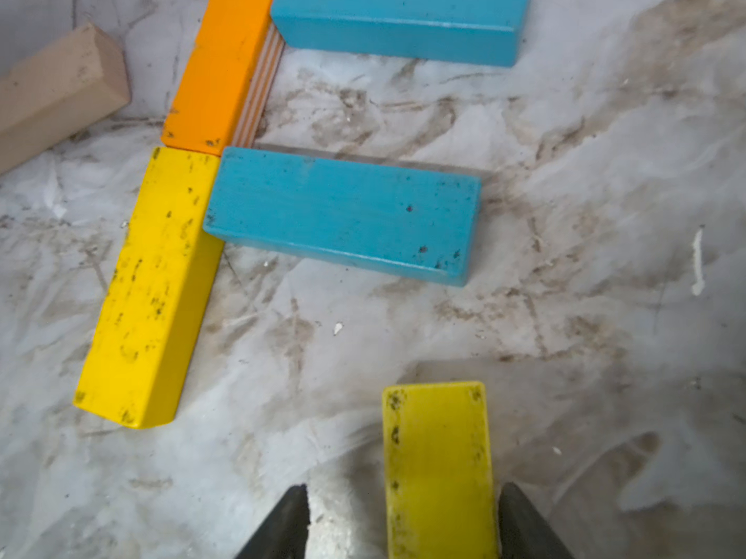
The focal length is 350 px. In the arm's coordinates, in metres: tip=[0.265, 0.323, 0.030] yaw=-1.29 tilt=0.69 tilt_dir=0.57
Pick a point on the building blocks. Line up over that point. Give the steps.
Building blocks: at (344, 210)
Spot straight below the gripper: (406, 505)
Gap right in the image ≈ -0.019 m
Gap up in the image ≈ 0.079 m
Image right, in the arm's axes = (cos(yaw), sin(yaw)) = (cos(-1.29), sin(-1.29)) = (0.277, -0.961)
Image up, in the arm's axes = (-sin(yaw), cos(yaw)) = (0.961, 0.277)
Move = gap right × image right + gap up × image up = -0.019 × (0.277, -0.961) + 0.079 × (0.961, 0.277) = (0.071, 0.040) m
New position = tip + move = (0.265, 0.323) + (0.071, 0.040) = (0.336, 0.363) m
Length of the move = √(0.071² + 0.040²) = 0.081 m
Lined up before the move (within 0.02 m)? 0.081 ≥ 0.02, so no
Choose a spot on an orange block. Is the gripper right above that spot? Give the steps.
Orange block: at (219, 74)
Spot straight below the gripper: (406, 505)
Gap right in the image ≈ -0.069 m
Gap up in the image ≈ 0.132 m
Image right, in the arm's axes = (cos(yaw), sin(yaw)) = (cos(-1.29), sin(-1.29)) = (0.277, -0.961)
Image up, in the arm's axes = (-sin(yaw), cos(yaw)) = (0.961, 0.277)
Move = gap right × image right + gap up × image up = -0.069 × (0.277, -0.961) + 0.132 × (0.961, 0.277) = (0.108, 0.103) m
New position = tip + move = (0.265, 0.323) + (0.108, 0.103) = (0.373, 0.426) m
Length of the move = √(0.108² + 0.103²) = 0.149 m
Lined up (within 0.02 m)? 0.149 ≥ 0.02, so no
